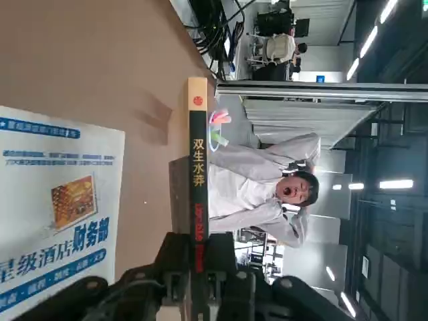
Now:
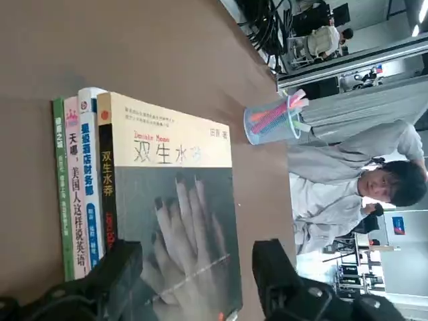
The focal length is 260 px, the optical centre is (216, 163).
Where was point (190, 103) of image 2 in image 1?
[109, 105]
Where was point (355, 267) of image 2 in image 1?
[261, 257]
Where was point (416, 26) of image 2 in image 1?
[357, 59]
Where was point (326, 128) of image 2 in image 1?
[266, 129]
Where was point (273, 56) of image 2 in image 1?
[216, 61]
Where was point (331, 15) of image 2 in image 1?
[294, 24]
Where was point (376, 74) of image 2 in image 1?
hidden
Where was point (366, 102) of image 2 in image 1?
[303, 114]
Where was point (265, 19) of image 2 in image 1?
[214, 27]
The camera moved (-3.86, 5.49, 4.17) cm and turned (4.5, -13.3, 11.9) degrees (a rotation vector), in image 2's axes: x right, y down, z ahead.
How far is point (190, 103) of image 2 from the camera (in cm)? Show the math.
Match in image 1: (109, 105)
Lens distortion: small
With the camera's turn undone = (109, 105) rotated by (-4.5, 13.3, -11.9) degrees = (168, 145)
Shift in y = 145 - 103 = 42 px
Pixels from centre = 145 - 163 = -18 px
Depth = (focal length * move down - pixels from centre * move ahead) / shift = (260 * 5.49 - (-18) * 4.17) / 42 = (1427.4 - (-75.06)) / 42 = 1502.46 / 42 = 35.8 cm
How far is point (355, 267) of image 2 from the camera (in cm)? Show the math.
Match in image 1: (261, 257)
Lens distortion: small
With the camera's turn undone = (261, 257) rotated by (-4.5, 13.3, -11.9) degrees = (353, 270)
Shift in y = 270 - 267 = 3 px, too small to triangulate
Estimated depth ≈ 523.7 cm
